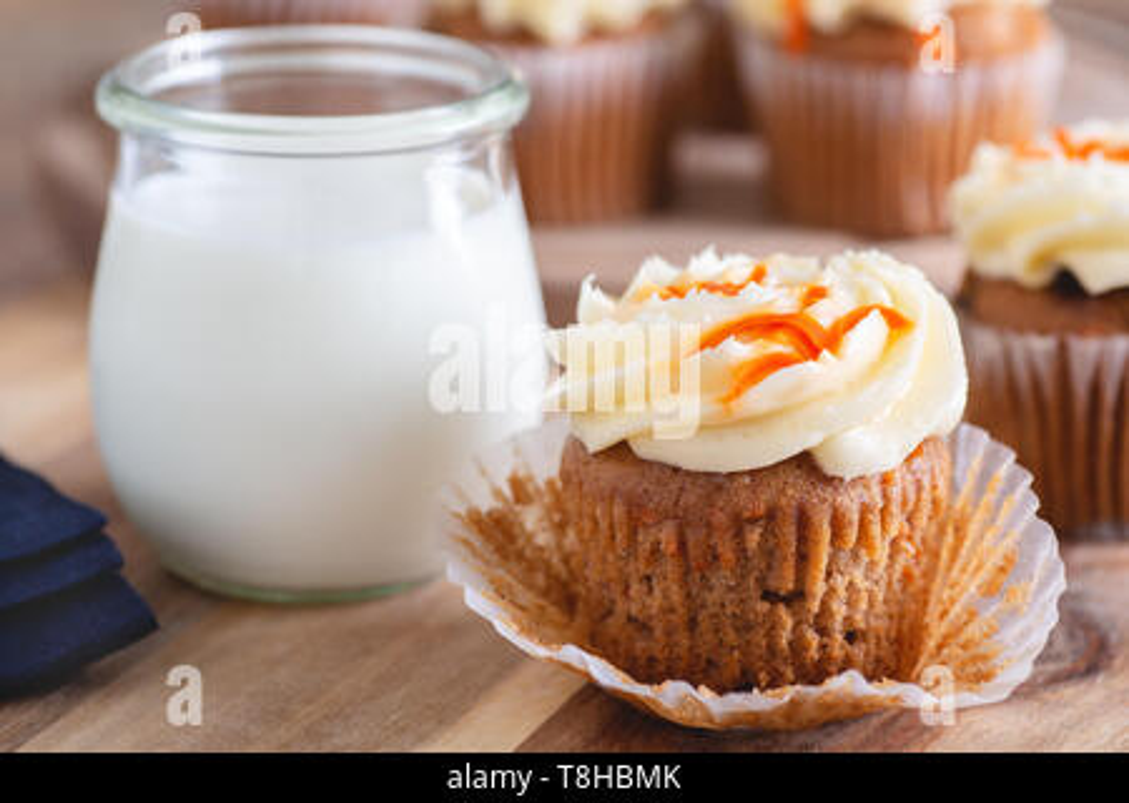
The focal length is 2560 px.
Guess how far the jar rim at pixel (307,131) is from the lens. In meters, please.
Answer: About 0.431 meters.
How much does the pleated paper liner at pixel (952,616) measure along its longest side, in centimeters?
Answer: About 10.4 centimeters.
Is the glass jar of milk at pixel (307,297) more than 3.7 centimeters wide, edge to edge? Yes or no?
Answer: Yes.
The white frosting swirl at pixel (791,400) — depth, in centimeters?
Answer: About 40.3 centimeters.
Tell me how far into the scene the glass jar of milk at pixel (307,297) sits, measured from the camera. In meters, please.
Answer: About 0.439 meters.
